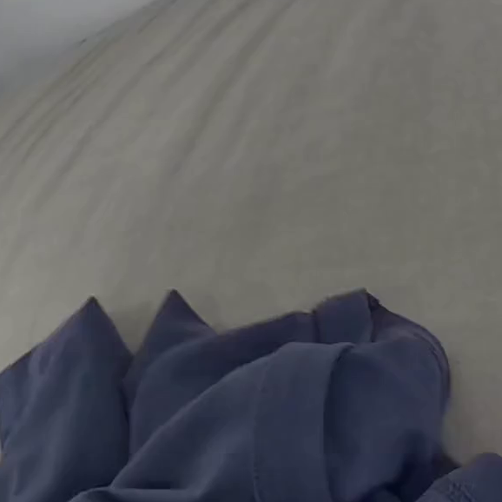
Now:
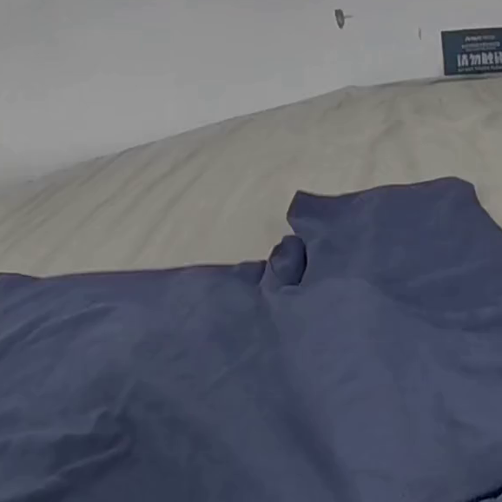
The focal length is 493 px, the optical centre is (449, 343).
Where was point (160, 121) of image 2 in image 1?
out of view
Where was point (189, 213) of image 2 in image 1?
[275, 65]
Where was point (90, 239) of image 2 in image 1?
[128, 121]
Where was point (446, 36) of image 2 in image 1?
out of view
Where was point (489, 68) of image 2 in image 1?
out of view
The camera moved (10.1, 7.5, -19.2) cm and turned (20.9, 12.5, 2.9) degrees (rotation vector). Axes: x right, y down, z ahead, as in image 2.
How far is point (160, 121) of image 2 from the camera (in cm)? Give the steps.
Same point in image 1: out of view, so can't triangulate
Depth by eye: about 97.3 cm
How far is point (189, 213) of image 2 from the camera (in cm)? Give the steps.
Same point in image 1: (275, 65)
Lens distortion: too large to triangulate
Depth by eye: about 50.0 cm
